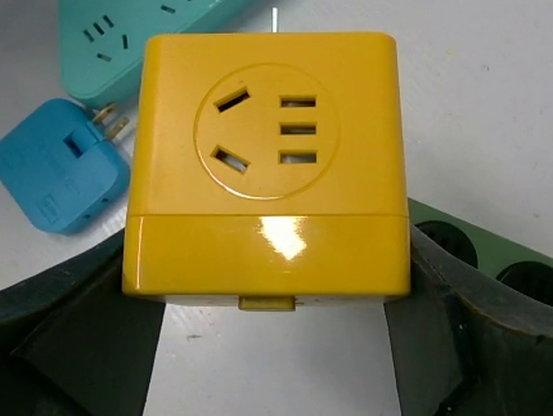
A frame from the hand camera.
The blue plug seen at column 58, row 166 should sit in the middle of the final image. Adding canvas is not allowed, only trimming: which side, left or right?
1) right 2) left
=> 1
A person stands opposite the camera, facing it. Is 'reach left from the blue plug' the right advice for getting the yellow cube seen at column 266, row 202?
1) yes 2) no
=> 1
